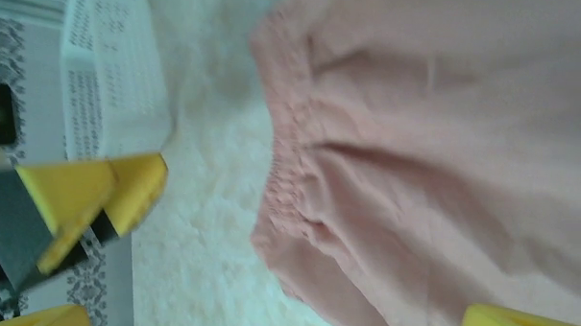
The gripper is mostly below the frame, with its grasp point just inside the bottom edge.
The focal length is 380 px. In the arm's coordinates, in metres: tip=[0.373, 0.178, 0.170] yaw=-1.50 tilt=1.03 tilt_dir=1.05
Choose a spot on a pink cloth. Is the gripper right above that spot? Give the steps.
Pink cloth: at (422, 198)
Going straight down, the gripper lands at: (506, 266)
Error right in the picture ≈ -0.035 m
Error up in the picture ≈ 0.031 m
Picture right, in the arm's axes = (cos(yaw), sin(yaw)) = (cos(-1.50), sin(-1.50)) = (0.071, -0.997)
Picture up, in the arm's axes = (-sin(yaw), cos(yaw)) = (0.997, 0.071)
Move = error right × picture right + error up × picture up = -0.035 × (0.071, -0.997) + 0.031 × (0.997, 0.071) = (0.028, 0.037) m
New position = tip + move = (0.373, 0.178) + (0.028, 0.037) = (0.401, 0.215) m
Length of the move = √(0.028² + 0.037²) = 0.046 m
Lined up (within 0.02 m)? 0.046 ≥ 0.02, so no
